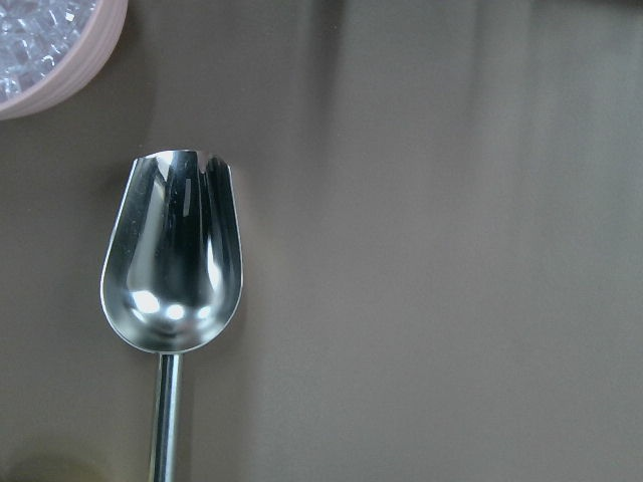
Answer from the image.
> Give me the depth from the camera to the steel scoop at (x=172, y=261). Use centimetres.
around 32.2 cm
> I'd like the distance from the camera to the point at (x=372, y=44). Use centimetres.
around 34.3 cm
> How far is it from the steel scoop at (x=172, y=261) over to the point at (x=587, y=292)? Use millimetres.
around 309 mm
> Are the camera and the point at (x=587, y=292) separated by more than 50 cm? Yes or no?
no
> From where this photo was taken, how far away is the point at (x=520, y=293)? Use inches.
around 13.9 in
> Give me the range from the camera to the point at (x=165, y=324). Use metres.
around 0.317 m
